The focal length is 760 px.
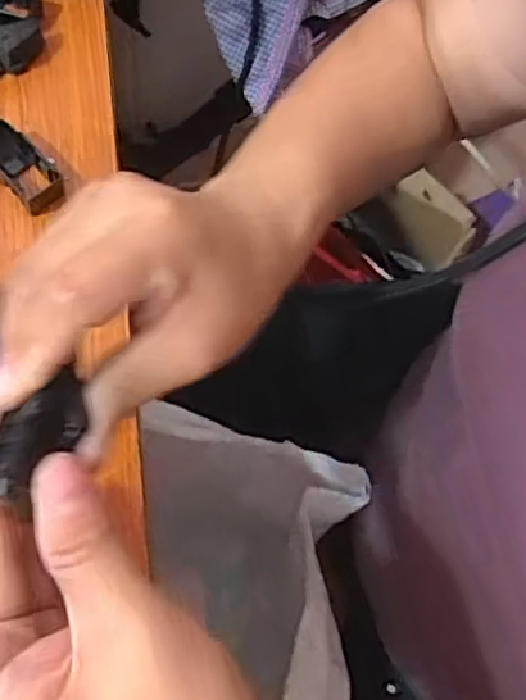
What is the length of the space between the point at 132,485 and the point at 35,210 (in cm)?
13.8

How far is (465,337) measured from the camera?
302mm

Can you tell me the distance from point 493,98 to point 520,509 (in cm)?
18.4

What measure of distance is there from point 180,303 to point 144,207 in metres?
0.032

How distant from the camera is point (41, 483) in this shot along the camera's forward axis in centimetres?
21.1

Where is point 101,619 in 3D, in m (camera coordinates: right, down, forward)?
(-0.042, 0.066, 0.205)

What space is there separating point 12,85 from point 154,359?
0.233m

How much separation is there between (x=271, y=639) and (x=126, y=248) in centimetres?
45.3

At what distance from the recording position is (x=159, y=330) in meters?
0.240

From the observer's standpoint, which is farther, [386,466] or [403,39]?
[386,466]

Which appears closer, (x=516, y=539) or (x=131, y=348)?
(x=131, y=348)

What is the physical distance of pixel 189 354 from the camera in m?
0.248

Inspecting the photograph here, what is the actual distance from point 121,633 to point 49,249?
112 millimetres

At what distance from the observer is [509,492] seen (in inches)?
11.02

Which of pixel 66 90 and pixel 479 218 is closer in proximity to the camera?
pixel 66 90

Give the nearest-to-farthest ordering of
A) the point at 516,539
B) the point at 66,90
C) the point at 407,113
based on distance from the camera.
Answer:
the point at 516,539 < the point at 407,113 < the point at 66,90

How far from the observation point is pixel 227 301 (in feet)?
0.821

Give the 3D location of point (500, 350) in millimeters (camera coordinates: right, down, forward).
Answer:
(80, -3, 285)

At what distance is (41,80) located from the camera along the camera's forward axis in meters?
0.390

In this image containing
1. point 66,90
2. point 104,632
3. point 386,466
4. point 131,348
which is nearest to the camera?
point 104,632

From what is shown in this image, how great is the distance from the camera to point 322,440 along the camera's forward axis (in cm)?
48.2

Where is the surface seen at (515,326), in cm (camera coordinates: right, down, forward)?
(8.4, -1.1, 28.1)

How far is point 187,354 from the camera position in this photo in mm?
247
